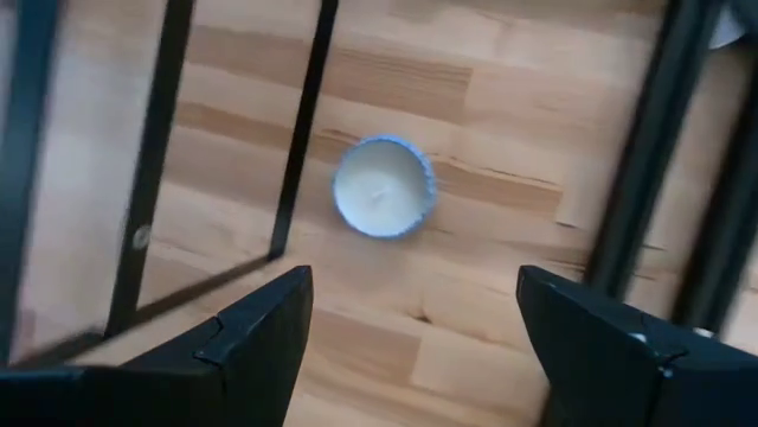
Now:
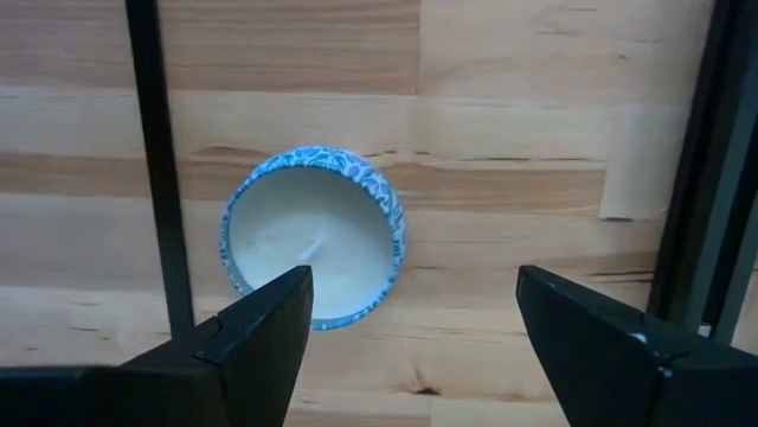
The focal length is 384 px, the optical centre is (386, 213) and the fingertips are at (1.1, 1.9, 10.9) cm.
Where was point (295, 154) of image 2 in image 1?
[386, 137]
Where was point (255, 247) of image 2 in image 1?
[348, 183]
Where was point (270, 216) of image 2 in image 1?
[364, 167]
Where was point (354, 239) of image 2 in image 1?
[405, 194]
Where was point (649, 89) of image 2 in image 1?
[592, 149]
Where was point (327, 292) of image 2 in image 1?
[379, 219]
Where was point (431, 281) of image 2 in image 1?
[442, 240]
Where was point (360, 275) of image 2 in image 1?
[400, 215]
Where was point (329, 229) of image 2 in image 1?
[394, 185]
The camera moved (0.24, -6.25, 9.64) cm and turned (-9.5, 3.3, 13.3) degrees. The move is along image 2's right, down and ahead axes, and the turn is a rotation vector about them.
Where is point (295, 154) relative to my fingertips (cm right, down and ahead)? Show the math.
In image 1: (386, 137)
Lens distortion: small
Without the rotation = (386, 137) rotated by (9.5, -3.3, -13.3) degrees = (337, 73)
Parallax in y = 73 - 154 = -81 px
Pixels from centre = 73 - 213 = -140 px
Depth = (focal length × move down - pixels from centre × move ahead) / parallax = (384 × (-6.25) - (-140) × 9.64) / (-81) = (-2400 - (-1349.6)) / (-81) = -1050.4 / (-81) = 13.0 cm
Right of the camera = (x - centre x) × depth / focal length = (295 - 386) × 13.0 / 384 = -3.1 cm
Down from the camera = (y - centre y) × depth / focal length = (154 - 213) × 13.0 / 384 = -2.0 cm
From the fingertips = (right, down, depth) - fingertips = (-3.1, -2.0, 13.0) - (1.1, 1.9, 10.9) = (-4.2, -3.9, 2.1) cm
Between the fingers? no
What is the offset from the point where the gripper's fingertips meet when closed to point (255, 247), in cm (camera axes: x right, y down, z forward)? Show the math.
In image 1: (348, 183)
Lens distortion: small
Without the rotation = (348, 183) rotated by (9.5, -3.3, -13.3) degrees = (311, 130)
Parallax in y = 130 - 247 = -117 px
Pixels from centre = 130 - 213 = -83 px
Depth = (focal length × move down - pixels from centre × move ahead) / parallax = (384 × (-6.25) - (-83) × 9.64) / (-117) = (-2400 - (-800.12)) / (-117) = -1599.88 / (-117) = 13.7 cm
Right of the camera = (x - centre x) × depth / focal length = (255 - 386) × 13.7 / 384 = -4.7 cm
Down from the camera = (y - centre y) × depth / focal length = (247 - 213) × 13.7 / 384 = 1.2 cm
From the fingertips = (right, down, depth) - fingertips = (-4.7, 1.2, 13.7) - (1.1, 1.9, 10.9) = (-5.8, -0.7, 2.8) cm
Between the fingers? no
